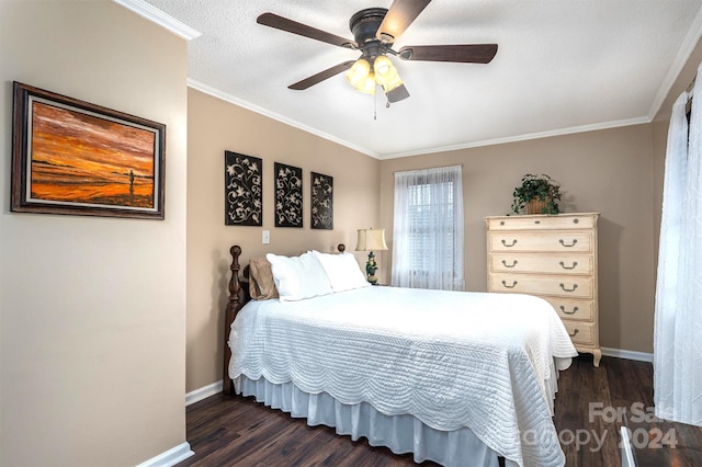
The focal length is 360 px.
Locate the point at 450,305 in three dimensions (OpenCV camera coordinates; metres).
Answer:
(0.73, 0.53, 2.62)

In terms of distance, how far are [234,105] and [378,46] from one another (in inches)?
64.0

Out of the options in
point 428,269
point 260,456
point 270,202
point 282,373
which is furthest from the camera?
point 428,269

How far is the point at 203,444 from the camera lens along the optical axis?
2.13 m

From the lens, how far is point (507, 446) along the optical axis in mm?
1574

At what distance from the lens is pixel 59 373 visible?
154 cm

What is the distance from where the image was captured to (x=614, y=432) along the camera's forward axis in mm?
2242

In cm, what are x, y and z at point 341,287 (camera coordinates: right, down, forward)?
(-9, 50, 333)

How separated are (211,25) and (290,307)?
187 centimetres

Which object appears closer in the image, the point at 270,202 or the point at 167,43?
the point at 167,43

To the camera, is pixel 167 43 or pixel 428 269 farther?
pixel 428 269

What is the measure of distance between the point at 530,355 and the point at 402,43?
1.96 metres

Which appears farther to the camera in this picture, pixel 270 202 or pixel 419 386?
pixel 270 202

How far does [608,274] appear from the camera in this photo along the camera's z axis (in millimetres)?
3820

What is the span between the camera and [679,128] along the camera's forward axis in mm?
2342

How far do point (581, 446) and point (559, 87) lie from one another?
2.58m

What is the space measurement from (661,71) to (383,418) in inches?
122

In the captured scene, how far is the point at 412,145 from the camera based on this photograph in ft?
15.4

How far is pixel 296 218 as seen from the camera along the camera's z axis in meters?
3.76

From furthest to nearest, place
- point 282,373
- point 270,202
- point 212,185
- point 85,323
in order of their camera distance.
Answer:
point 270,202, point 212,185, point 282,373, point 85,323

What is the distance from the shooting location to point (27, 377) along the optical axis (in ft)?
4.75

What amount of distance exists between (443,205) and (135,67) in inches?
147

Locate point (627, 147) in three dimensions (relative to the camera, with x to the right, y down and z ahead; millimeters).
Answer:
(2891, -899, 3744)
